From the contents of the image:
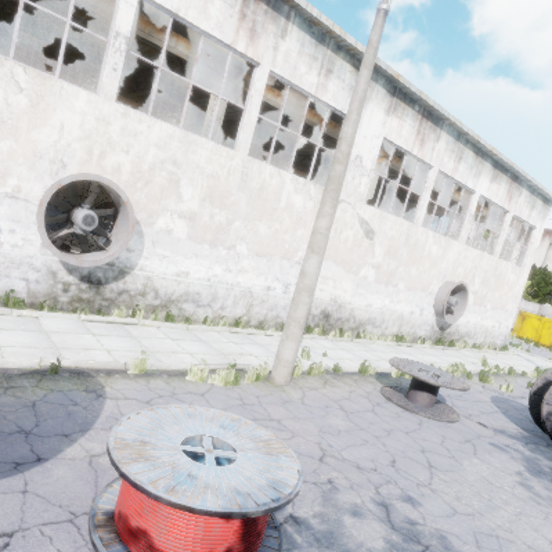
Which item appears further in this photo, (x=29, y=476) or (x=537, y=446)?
(x=537, y=446)

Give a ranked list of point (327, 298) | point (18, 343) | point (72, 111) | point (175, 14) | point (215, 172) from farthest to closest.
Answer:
point (327, 298)
point (215, 172)
point (175, 14)
point (72, 111)
point (18, 343)

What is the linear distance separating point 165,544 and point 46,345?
6079mm

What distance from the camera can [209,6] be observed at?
1183 centimetres

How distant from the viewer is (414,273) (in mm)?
20428

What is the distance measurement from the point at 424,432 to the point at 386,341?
1081 centimetres

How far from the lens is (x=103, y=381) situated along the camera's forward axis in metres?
7.84

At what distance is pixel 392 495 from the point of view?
6.54 metres

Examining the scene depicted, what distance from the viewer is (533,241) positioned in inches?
1080

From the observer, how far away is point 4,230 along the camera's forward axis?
10149mm

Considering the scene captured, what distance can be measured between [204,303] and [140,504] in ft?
32.4

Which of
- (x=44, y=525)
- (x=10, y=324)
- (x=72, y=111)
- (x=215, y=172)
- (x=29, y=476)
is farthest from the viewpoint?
(x=215, y=172)

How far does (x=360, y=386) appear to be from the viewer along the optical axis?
11796mm

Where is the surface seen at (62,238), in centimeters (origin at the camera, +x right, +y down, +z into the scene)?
(-537, -93, 1122)

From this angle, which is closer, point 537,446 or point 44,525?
point 44,525

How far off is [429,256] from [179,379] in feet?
50.6

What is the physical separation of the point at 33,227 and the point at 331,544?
30.7 ft

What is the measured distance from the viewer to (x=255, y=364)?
11.2 metres

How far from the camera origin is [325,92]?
14.9 m

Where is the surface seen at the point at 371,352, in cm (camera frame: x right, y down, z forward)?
(364, 291, 1677)

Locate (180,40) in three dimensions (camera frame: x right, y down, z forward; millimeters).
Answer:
(-3073, -7571, 14451)

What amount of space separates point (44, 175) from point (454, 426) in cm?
1137

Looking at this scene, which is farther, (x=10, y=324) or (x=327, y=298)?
(x=327, y=298)
